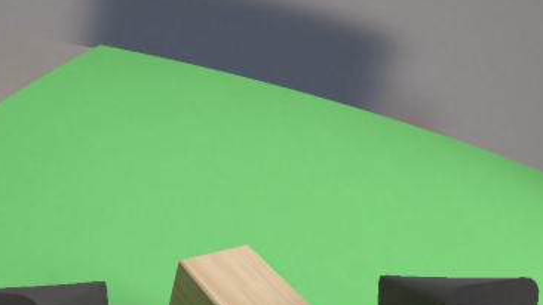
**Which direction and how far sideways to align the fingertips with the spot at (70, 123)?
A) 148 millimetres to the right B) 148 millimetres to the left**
B

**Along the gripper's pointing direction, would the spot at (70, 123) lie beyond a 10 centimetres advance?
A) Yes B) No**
A

